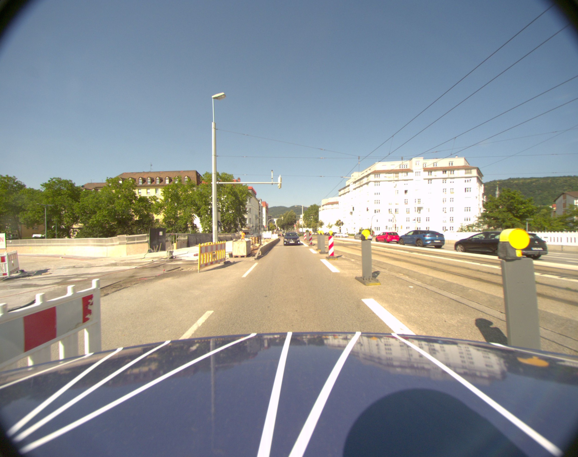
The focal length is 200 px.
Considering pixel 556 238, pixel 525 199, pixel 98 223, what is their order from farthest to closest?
pixel 98 223, pixel 525 199, pixel 556 238

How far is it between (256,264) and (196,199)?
40.2 meters

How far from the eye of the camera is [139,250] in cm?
1705

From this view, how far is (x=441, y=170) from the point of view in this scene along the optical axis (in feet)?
197

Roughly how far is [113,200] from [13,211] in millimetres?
26524

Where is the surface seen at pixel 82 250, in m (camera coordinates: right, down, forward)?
(-20.79, 2.01, 20.35)

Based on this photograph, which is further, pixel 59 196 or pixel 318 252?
pixel 59 196

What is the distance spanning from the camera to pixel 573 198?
207 feet

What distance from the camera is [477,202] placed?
60.5m

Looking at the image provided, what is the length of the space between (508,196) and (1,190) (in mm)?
117392

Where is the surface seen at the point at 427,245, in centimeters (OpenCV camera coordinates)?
(1136, 122, 1683)

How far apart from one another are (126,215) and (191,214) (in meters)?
17.6

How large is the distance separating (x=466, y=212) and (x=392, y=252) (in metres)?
64.7

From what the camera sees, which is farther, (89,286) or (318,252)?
(318,252)

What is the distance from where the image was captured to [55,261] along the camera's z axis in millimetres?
15310

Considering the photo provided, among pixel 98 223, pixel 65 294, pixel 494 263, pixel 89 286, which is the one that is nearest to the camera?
pixel 65 294

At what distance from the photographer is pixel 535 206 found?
3929cm

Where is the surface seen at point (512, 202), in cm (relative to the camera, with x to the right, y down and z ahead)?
(4377, -557, 4001)

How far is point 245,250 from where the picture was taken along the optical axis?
11898mm

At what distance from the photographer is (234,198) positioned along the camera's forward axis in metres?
45.1

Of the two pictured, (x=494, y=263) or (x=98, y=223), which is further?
(x=98, y=223)

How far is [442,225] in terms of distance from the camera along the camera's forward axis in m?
60.1

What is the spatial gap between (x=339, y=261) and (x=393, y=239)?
1682 cm
